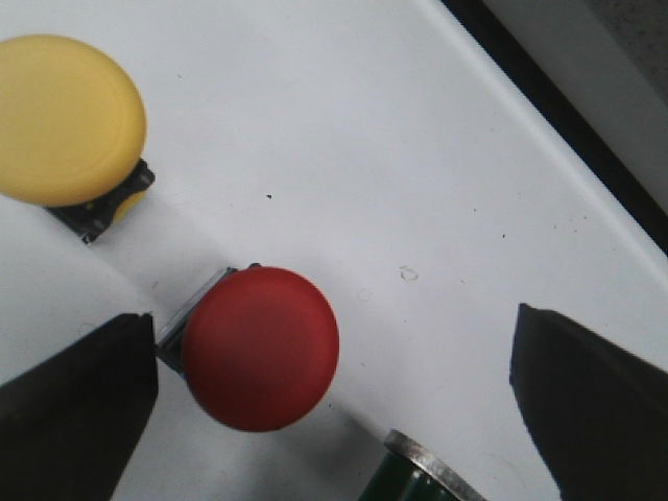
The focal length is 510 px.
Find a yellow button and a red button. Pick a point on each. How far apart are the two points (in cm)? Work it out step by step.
Yellow button: pixel (73, 119), depth ≈ 11.4 cm
Red button: pixel (261, 339), depth ≈ 12.3 cm
Offset in the image plane ≈ 6.5 cm
Depth offset = 12.3 - 11.4 = 0.9 cm
Straight-line distance = √(offset in the image plane² + depth offset²) = √(6.5² + 0.9²) = 6.6 cm
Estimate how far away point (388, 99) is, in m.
0.235
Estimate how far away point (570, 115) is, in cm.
27.1
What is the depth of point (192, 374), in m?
0.117
